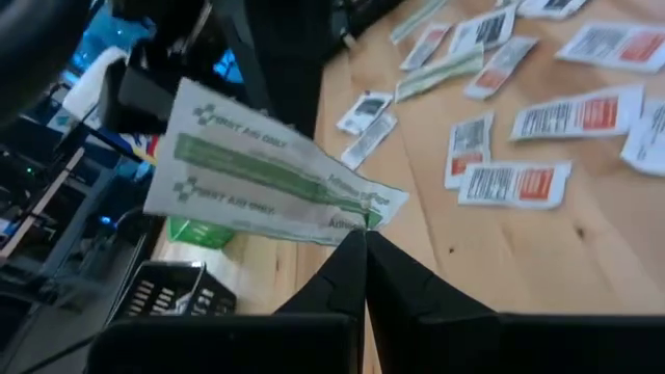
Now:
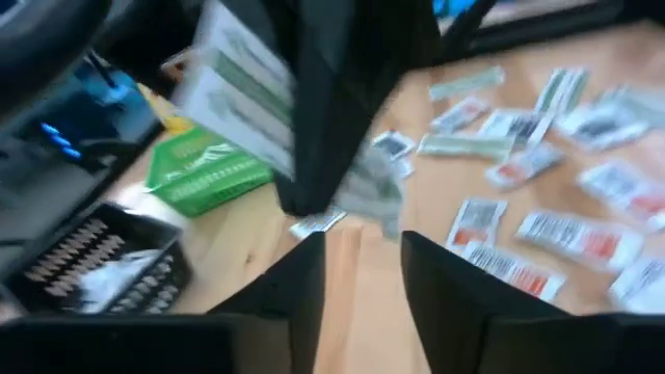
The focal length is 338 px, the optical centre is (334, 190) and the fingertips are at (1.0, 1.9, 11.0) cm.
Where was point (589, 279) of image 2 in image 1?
[597, 154]
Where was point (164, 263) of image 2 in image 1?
[203, 297]
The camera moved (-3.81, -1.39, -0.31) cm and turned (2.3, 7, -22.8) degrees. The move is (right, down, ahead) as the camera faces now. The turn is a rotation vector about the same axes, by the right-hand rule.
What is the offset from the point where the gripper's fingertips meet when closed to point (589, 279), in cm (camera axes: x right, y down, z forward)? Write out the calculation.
In image 1: (597, 154)
Lens distortion: small
Corrected for the turn = (597, 154) rotated by (-2.3, -7, 22.8) degrees = (529, 258)
Parallax in x = 529 − 589 = -60 px
Pixels from centre = 529 − 334 = 195 px
Depth = (focal length × move right − pixels from centre × move ahead) ÷ parallax = (338 × (-3.81) − 195 × (-0.31)) ÷ (-60) = (-1287.78 − (-60.45)) ÷ (-60) = -1227.33 ÷ (-60) = 20.5 cm
Right of the camera ≈ 15.7 cm
Down from the camera ≈ 5.5 cm
From the fingertips = (right, down, depth) − fingertips = (15.7, 5.5, 20.5) − (1.0, 1.9, 11.0) = (14.7, 3.6, 9.5) cm
If I closed now, would that point be between the fingertips? no
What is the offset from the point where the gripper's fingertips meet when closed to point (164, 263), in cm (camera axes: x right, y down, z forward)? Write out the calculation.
In image 1: (203, 297)
Lens distortion: small
Corrected for the turn = (203, 297) rotated by (-2.3, -7, 22.8) degrees = (115, 247)
Parallax in x = 115 − 164 = -49 px
Pixels from centre = 115 − 334 = -219 px
Depth = (focal length × move right − pixels from centre × move ahead) ÷ parallax = (338 × (-3.81) − (-219) × (-0.31)) ÷ (-49) = (-1287.78 − 67.89) ÷ (-49) = -1355.67 ÷ (-49) = 27.7 cm
Right of the camera ≈ -14.0 cm
Down from the camera ≈ 6.1 cm
From the fingertips = (right, down, depth) − fingertips = (-14.0, 6.1, 27.7) − (1.0, 1.9, 11.0) = (-15.0, 4.2, 16.7) cm
If I closed now, would that point be between the fingertips? no
